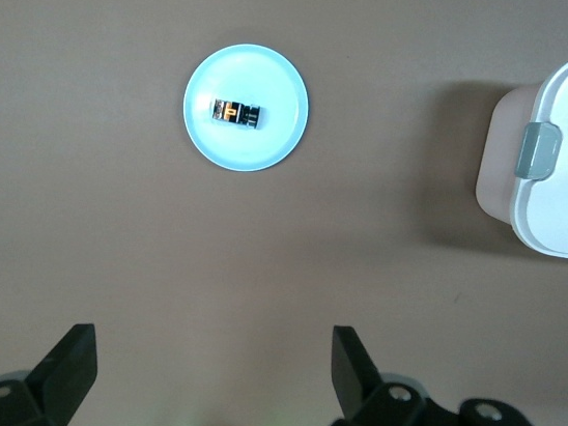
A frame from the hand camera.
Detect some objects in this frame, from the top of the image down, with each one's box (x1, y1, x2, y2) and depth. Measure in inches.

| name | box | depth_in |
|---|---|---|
| light blue plate | [183, 45, 309, 171] | 23.6 |
| white plastic container | [476, 64, 568, 258] | 18.5 |
| black battery | [212, 100, 261, 129] | 22.9 |

